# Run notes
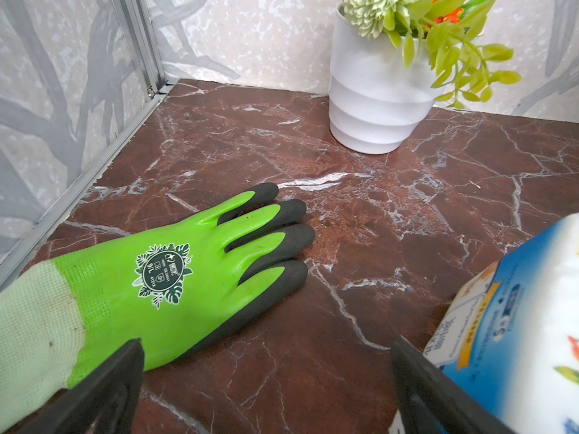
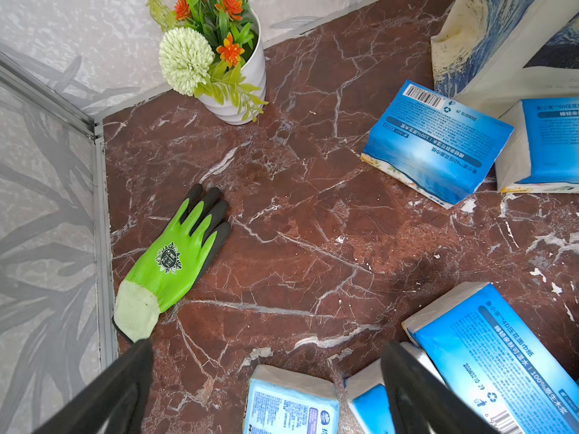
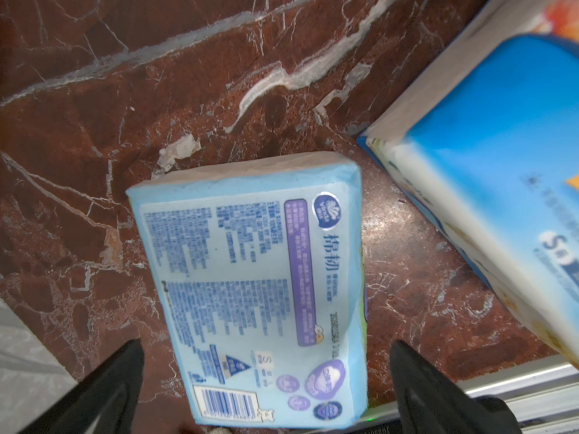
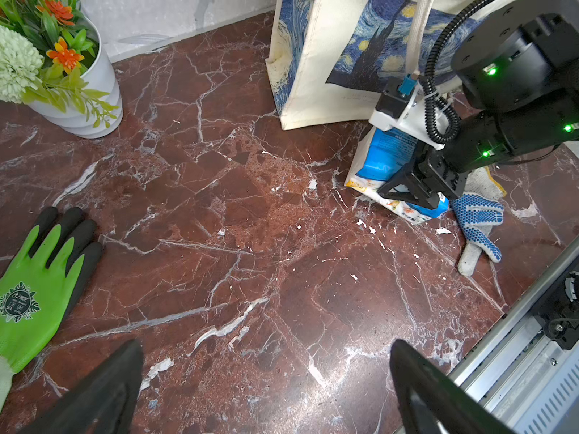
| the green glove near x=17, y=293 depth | 272 mm |
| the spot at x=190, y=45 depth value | 460 mm |
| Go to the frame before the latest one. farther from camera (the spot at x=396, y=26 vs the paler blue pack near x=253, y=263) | the spot at x=396, y=26 |
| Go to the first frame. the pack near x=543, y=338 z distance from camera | 94 mm |
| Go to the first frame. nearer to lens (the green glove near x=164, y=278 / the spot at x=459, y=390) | the spot at x=459, y=390 |
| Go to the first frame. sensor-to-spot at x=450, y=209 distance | 255 mm |
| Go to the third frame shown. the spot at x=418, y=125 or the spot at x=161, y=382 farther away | the spot at x=161, y=382 |
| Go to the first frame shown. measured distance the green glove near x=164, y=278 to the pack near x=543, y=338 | 188 mm |
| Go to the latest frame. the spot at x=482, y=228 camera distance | 467 mm |
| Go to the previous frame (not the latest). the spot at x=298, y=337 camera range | 112 mm |
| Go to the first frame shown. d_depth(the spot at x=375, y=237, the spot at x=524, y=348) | 129 mm |
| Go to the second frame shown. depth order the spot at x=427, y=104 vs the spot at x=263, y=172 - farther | the spot at x=263, y=172 |
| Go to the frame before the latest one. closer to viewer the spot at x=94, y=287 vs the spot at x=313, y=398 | the spot at x=313, y=398 |
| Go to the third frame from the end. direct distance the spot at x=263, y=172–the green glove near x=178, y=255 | 179 mm |
